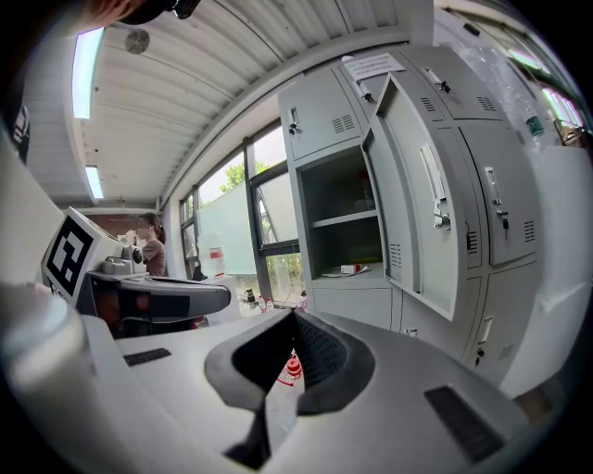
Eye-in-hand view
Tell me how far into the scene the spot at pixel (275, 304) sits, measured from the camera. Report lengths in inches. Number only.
58.2
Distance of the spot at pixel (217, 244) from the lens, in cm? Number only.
128.4
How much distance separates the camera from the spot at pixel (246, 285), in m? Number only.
1.799
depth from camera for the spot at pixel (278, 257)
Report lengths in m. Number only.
1.486
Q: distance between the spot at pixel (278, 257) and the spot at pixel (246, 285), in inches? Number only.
28.7
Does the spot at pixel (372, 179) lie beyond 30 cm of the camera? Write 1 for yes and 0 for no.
1
